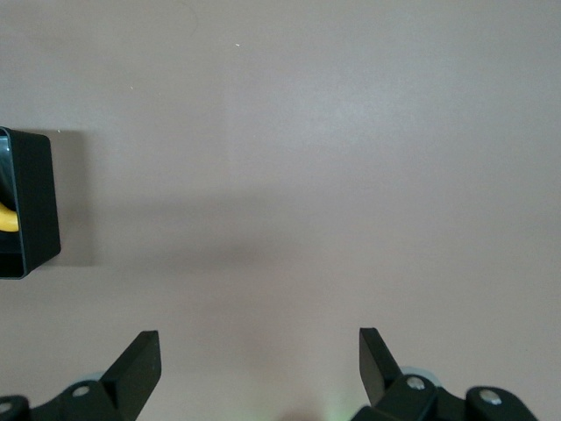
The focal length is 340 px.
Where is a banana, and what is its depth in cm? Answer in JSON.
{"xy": [9, 217], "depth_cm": 59.4}
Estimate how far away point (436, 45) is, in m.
0.563
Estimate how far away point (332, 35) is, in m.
0.564
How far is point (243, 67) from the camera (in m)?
0.576
